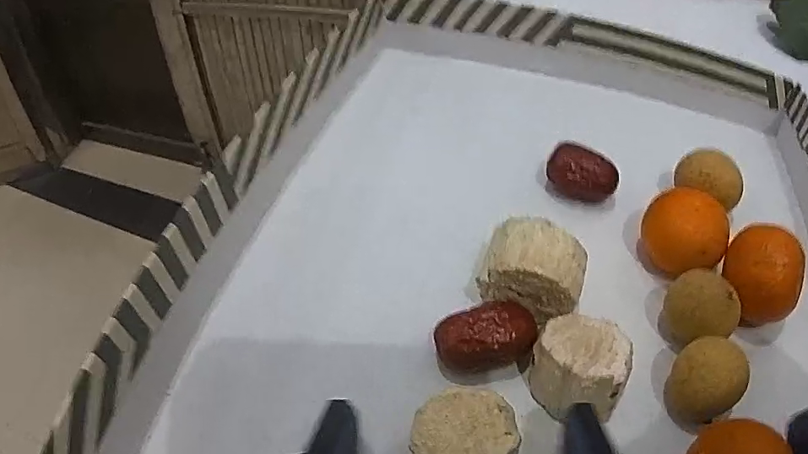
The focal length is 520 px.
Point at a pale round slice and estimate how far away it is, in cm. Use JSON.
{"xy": [466, 436], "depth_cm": 12.1}
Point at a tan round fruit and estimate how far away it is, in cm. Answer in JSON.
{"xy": [701, 303], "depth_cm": 14.2}
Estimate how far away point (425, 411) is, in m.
0.125
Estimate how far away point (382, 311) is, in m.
0.158
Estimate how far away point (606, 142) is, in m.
0.214
